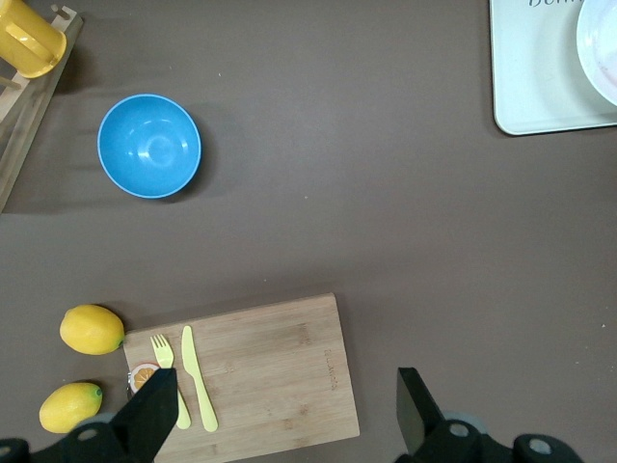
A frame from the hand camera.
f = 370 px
The camera is separated from pixel 398,20 by 53 centimetres.
The camera is separated from pixel 379,100 by 55 centimetres.
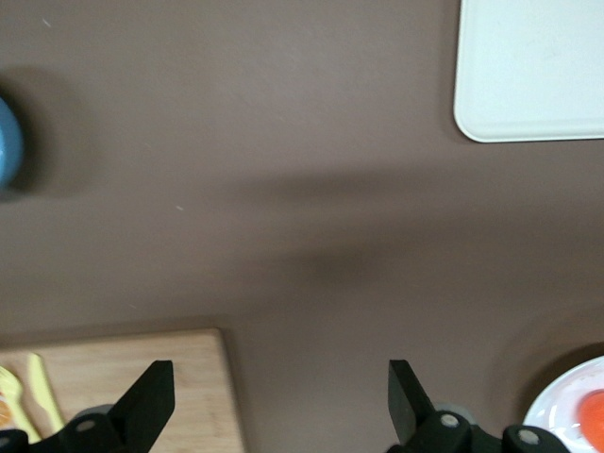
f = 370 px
The camera is separated from pixel 573,161 by 38 centimetres.
The camera is separated from pixel 444,20 by 34 centimetres.
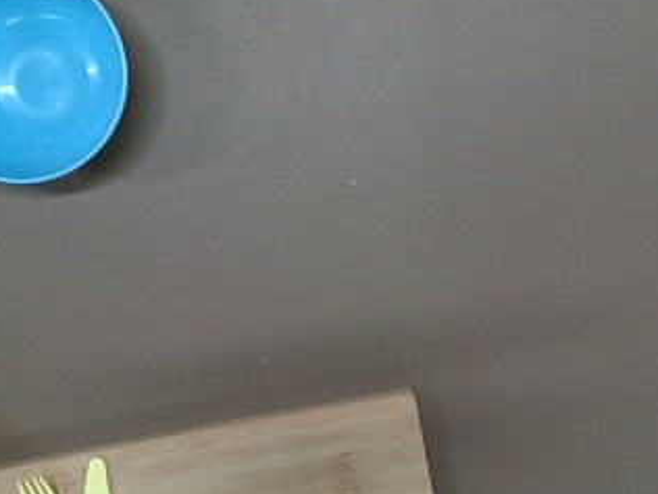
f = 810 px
The camera is separated from pixel 203,165 by 56 centimetres.
The camera is separated from pixel 590,103 by 56 centimetres.
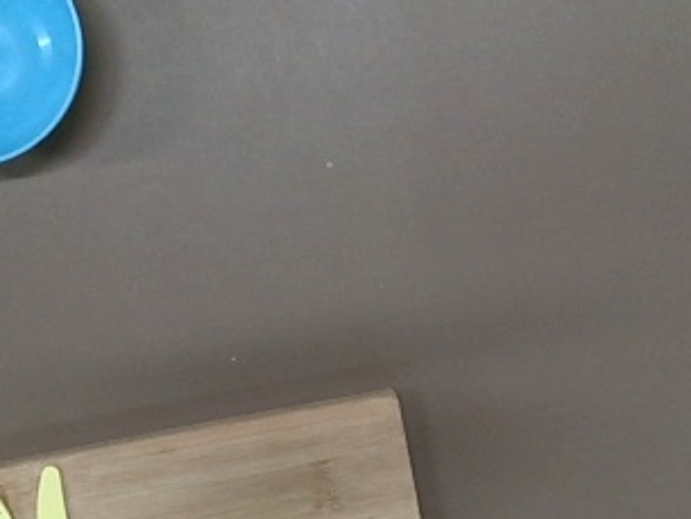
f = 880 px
The camera is separated from pixel 592,132 by 56 centimetres.
The camera is separated from pixel 252,143 by 55 centimetres.
